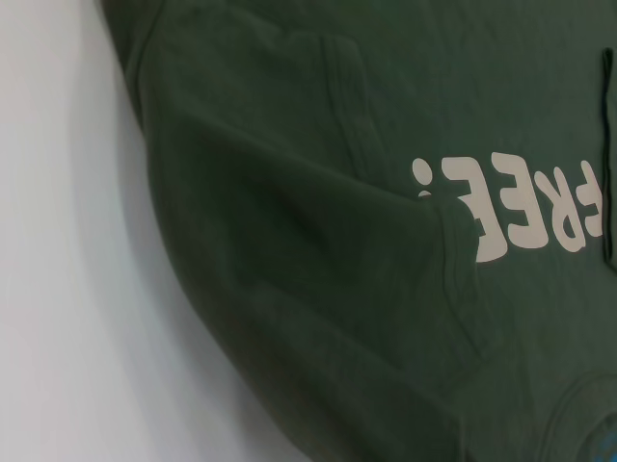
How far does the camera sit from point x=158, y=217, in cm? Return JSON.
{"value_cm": 18}

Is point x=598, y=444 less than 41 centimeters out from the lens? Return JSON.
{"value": true}

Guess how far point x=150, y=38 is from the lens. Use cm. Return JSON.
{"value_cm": 19}

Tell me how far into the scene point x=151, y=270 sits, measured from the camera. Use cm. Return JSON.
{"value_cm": 18}

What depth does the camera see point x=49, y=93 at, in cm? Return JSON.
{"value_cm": 18}

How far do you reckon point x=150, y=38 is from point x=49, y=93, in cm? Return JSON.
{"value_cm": 4}

